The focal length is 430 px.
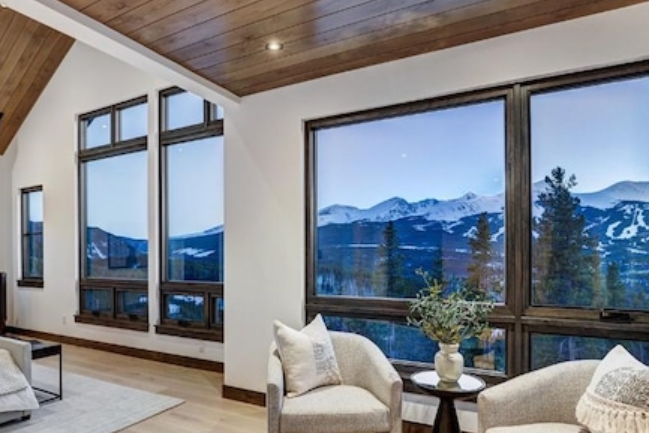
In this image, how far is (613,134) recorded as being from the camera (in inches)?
116

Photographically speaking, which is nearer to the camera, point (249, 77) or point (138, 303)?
point (249, 77)

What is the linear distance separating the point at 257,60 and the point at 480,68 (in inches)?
62.0

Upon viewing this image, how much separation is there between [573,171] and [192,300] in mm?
3984

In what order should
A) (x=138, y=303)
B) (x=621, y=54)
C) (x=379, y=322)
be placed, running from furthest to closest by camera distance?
(x=138, y=303) → (x=379, y=322) → (x=621, y=54)

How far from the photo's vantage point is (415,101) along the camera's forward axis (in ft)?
11.2

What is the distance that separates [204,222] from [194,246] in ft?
1.09

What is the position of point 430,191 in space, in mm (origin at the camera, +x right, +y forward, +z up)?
(784, 3426, 179)

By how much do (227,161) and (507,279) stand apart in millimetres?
2563

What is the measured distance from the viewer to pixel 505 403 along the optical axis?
91.1 inches

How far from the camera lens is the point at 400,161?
11.6ft

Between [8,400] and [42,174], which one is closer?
[8,400]

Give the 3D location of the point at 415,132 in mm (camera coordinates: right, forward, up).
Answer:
(677, 3495, 629)

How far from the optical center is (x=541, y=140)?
3.09 m

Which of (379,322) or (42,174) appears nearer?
(379,322)

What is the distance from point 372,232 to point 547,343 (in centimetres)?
143

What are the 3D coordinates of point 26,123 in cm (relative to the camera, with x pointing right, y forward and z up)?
(-490, 673, 152)

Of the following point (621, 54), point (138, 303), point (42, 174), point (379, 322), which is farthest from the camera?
point (42, 174)

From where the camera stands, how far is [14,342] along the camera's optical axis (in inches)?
127

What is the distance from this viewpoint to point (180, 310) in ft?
16.7

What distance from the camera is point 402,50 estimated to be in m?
3.29

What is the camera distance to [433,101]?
3375 mm

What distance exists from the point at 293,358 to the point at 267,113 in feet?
7.18
